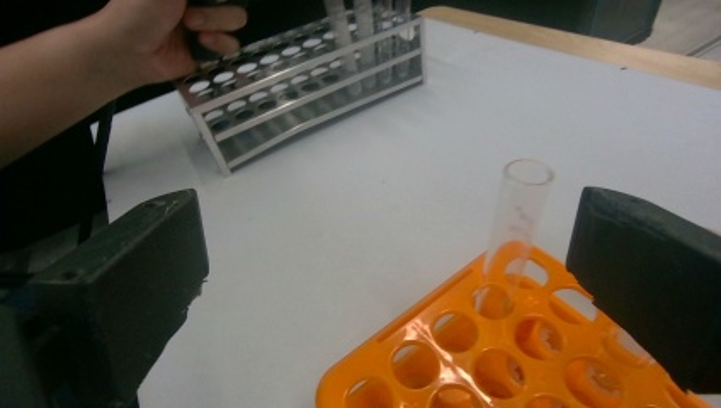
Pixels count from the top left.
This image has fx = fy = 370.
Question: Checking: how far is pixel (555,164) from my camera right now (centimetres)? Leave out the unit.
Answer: 28.7

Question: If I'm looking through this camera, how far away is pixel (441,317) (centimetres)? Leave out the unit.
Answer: 15.8

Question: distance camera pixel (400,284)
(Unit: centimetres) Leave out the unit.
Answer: 23.1

